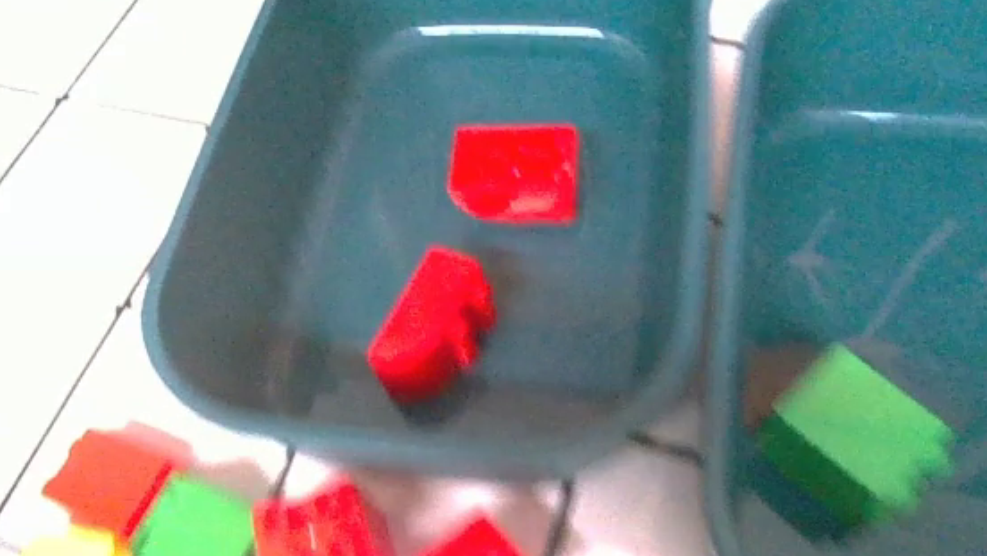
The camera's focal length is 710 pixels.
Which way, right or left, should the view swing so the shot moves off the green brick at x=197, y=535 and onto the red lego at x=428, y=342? Right.
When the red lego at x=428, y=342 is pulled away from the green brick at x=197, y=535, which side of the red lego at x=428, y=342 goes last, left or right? Left.
